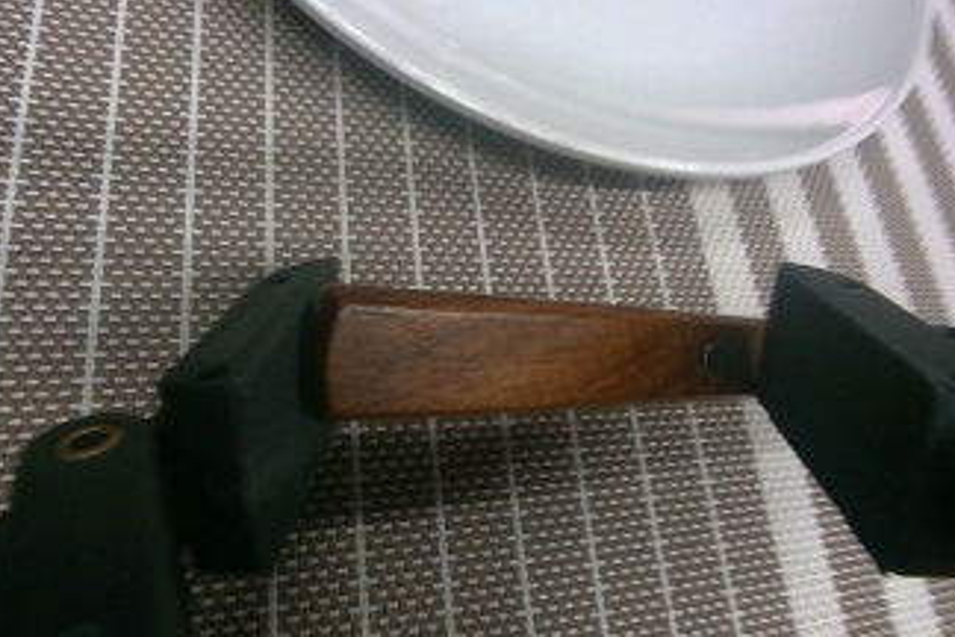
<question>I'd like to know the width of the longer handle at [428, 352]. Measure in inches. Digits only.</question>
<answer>0.5</answer>
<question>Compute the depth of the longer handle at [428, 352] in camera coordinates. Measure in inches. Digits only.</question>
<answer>3.1</answer>
